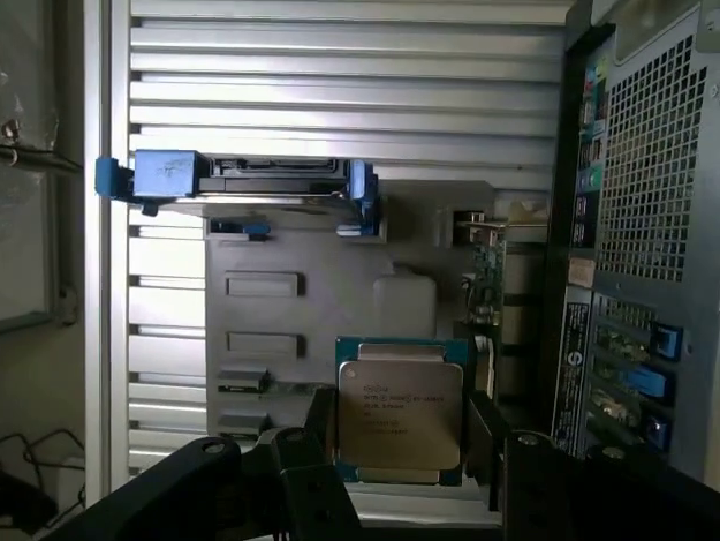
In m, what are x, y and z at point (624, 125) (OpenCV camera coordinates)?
(0.149, -0.082, 0.253)

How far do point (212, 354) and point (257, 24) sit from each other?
255 mm

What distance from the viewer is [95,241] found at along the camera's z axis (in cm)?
35.9

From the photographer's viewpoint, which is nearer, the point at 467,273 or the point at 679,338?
the point at 679,338

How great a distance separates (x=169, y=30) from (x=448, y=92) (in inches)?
8.62

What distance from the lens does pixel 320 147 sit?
0.347 m

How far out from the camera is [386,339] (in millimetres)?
146

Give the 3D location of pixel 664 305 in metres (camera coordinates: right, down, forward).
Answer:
(0.141, 0.016, 0.207)

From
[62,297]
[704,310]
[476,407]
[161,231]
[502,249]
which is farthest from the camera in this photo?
[62,297]

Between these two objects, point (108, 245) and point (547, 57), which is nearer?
point (547, 57)

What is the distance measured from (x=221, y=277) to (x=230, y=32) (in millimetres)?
186

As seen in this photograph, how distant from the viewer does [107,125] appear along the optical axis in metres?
0.361

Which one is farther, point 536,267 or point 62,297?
point 62,297

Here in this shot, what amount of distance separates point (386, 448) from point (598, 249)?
208mm

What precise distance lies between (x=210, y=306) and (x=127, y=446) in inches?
5.61

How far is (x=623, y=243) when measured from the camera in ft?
0.811

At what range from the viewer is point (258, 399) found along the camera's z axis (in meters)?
0.350

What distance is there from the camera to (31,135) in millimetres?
1066

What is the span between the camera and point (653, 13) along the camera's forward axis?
0.754 ft

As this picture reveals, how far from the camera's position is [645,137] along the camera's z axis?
9.08 inches

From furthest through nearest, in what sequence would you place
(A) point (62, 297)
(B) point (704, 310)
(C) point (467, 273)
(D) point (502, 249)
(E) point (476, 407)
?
(A) point (62, 297)
(C) point (467, 273)
(D) point (502, 249)
(B) point (704, 310)
(E) point (476, 407)

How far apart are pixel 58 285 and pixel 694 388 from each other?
1338 mm

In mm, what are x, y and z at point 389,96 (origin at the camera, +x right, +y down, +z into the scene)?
(23, -130, 340)
